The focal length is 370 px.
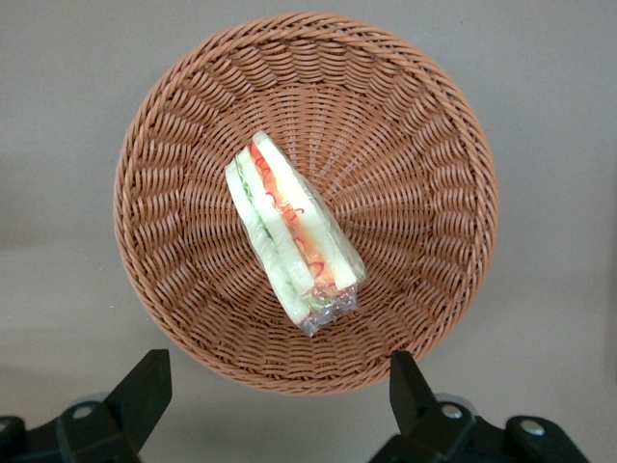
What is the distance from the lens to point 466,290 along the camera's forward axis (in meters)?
0.290

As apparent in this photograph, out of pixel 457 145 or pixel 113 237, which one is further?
pixel 113 237

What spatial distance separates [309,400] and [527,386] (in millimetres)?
217

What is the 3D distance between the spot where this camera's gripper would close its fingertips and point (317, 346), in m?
0.181

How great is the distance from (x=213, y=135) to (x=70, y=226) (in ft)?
0.537

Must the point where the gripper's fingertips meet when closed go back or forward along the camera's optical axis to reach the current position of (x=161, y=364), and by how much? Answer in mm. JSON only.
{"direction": "back", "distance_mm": 23}

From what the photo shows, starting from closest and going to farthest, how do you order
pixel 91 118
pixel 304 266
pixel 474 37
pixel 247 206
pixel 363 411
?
pixel 304 266
pixel 247 206
pixel 474 37
pixel 91 118
pixel 363 411

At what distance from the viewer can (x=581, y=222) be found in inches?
13.15

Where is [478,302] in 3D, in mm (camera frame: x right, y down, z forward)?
(158, 62, 351)

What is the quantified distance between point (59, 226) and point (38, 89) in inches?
4.73

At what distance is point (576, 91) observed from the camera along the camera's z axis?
1.022 ft

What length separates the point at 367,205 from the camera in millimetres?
318

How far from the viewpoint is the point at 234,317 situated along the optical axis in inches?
13.48

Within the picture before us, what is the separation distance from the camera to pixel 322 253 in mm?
225

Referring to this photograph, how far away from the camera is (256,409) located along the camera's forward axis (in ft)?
1.249

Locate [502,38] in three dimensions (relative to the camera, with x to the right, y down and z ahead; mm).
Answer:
(157, -163, 305)

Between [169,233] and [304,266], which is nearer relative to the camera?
[304,266]

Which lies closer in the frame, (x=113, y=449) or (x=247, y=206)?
(x=113, y=449)

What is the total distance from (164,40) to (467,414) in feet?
1.121

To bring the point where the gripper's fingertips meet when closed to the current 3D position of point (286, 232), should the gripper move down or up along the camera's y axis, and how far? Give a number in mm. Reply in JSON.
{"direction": "up", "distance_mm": 55}

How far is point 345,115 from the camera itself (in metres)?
0.306

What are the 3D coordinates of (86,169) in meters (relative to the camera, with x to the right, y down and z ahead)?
(-0.203, -0.061, 0.335)

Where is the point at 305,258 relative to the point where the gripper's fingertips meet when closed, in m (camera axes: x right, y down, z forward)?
(0.008, -0.039, 0.064)

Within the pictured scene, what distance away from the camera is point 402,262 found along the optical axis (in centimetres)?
32.9

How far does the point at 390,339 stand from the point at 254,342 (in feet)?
0.394

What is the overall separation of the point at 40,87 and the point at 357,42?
10.78 inches

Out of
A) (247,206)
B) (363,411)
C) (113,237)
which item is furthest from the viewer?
(363,411)
